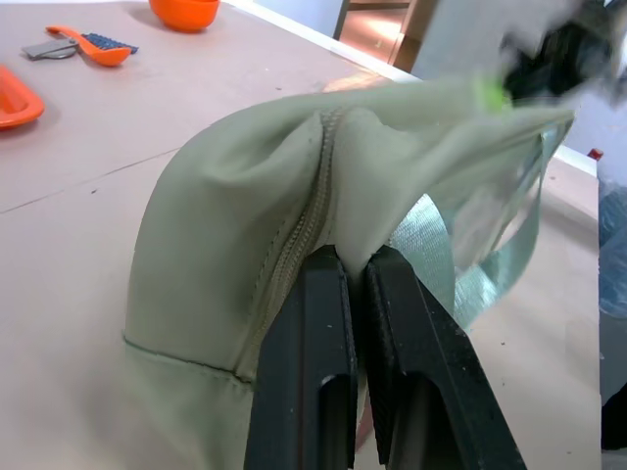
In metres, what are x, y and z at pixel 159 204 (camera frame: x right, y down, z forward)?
(-0.043, -0.009, 0.108)

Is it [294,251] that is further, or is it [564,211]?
[564,211]

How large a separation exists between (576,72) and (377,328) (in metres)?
0.352

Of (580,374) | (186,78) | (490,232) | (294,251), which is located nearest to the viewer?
(294,251)

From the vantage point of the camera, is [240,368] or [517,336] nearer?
[240,368]

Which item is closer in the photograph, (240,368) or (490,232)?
(240,368)

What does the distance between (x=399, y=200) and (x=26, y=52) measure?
1.571 ft

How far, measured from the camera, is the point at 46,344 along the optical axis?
189 millimetres

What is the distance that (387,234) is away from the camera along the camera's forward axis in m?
0.083

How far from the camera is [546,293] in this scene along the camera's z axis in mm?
340

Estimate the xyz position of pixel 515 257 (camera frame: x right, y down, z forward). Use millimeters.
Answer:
(108, 11, 205)

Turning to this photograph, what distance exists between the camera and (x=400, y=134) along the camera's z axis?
10.3cm

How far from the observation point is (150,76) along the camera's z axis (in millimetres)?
437

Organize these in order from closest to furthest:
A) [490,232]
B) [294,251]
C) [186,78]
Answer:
[294,251], [490,232], [186,78]

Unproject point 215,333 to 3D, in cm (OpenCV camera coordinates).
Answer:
(-2.9, 2.9, 11.3)

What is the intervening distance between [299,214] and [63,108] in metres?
0.348

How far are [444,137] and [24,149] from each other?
319 mm

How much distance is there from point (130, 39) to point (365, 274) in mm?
552

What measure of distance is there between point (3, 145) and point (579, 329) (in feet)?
1.561

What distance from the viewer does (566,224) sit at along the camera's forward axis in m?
0.443

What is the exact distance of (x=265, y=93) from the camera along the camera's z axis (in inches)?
19.40

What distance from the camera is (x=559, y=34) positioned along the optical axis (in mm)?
311

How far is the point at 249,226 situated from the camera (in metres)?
0.104
